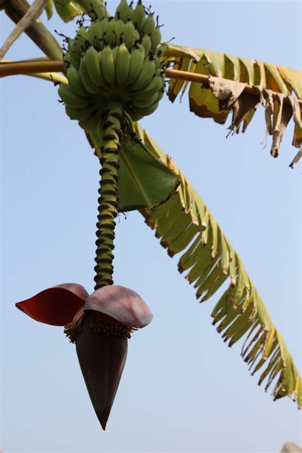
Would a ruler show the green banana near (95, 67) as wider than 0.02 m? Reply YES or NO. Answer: YES
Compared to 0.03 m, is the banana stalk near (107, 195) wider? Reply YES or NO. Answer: YES
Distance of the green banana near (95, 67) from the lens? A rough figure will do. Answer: 2.2 m or so.
